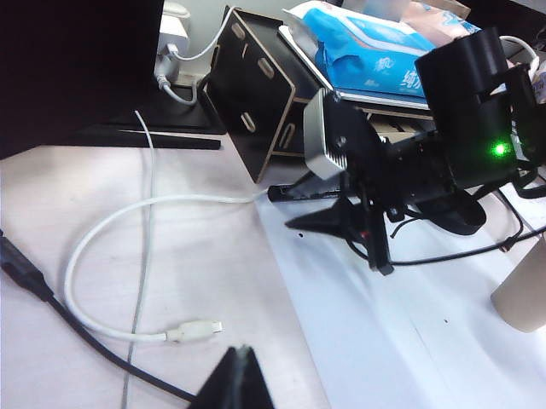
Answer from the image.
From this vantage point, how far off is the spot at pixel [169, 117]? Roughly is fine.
Approx. 46 centimetres
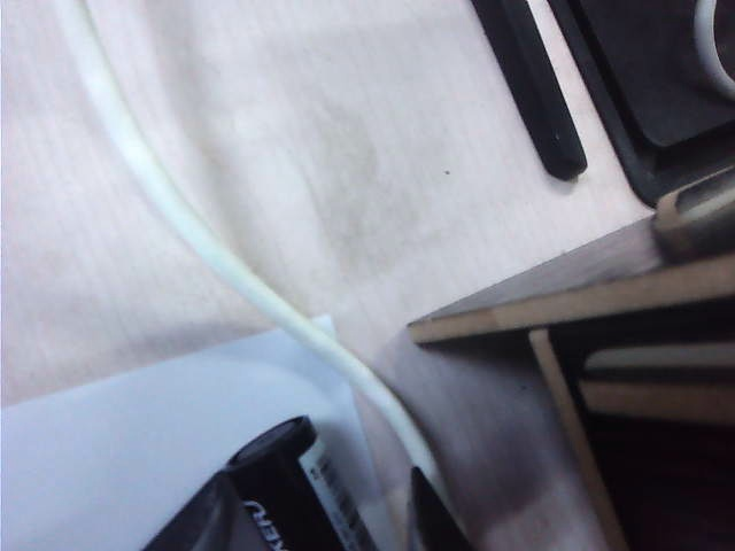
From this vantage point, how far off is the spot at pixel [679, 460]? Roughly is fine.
Approx. 6 centimetres
